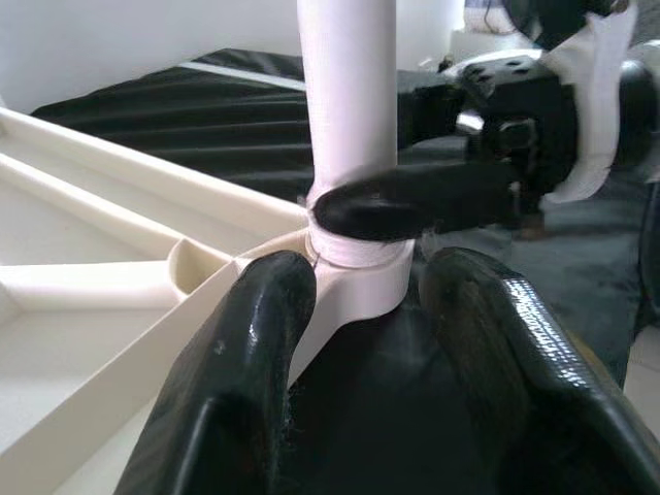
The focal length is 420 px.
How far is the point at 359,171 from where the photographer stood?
0.17 meters

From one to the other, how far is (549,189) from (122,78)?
60.8cm

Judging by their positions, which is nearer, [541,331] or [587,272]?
[541,331]

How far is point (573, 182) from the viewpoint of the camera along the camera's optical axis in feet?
0.58

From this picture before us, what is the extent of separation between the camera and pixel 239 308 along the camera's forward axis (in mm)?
67

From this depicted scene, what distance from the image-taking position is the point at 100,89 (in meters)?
0.56

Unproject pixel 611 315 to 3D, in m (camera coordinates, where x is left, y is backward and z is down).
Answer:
(-0.155, -0.234, 0.038)

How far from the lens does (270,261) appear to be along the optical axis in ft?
0.29

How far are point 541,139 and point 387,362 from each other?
126mm

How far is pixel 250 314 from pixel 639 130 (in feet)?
0.59

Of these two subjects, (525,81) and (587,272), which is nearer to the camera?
(525,81)

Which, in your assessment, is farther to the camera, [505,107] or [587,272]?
[587,272]

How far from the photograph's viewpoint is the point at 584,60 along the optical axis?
0.15m

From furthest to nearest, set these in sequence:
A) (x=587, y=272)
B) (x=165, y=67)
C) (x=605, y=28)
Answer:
(x=165, y=67) > (x=587, y=272) > (x=605, y=28)

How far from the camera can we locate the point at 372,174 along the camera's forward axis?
0.547ft

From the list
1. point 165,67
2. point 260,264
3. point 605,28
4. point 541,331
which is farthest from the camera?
point 165,67

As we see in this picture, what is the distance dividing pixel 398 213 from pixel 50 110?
1.723 ft

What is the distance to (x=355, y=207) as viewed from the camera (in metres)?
0.16

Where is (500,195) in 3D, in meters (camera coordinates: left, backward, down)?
(-0.064, -0.161, -0.020)

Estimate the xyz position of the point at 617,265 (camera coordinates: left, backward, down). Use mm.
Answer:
(-177, -261, 12)

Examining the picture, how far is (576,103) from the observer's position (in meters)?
0.16

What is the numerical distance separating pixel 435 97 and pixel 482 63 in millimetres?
24

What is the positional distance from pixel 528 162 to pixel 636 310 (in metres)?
0.13
